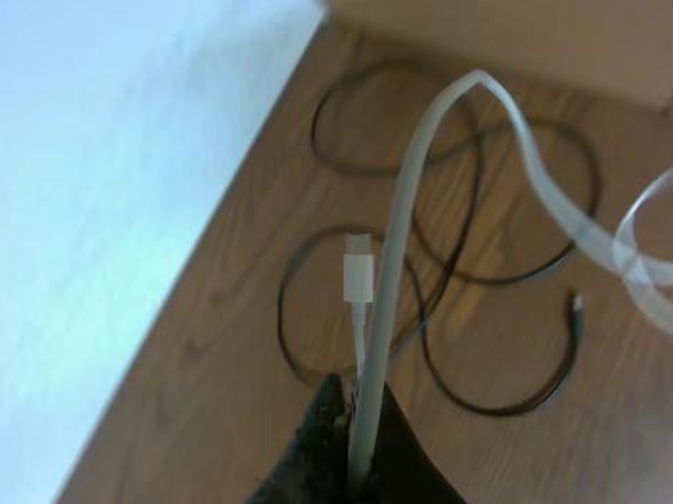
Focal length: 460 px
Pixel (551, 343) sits 409 mm from the camera.
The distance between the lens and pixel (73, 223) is 458 mm.
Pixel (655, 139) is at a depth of 407 mm.
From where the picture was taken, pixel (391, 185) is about 509 mm away.
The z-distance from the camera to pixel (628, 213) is 404 mm.
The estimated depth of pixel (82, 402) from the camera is 575 mm.
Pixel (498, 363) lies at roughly 424 mm from the camera.
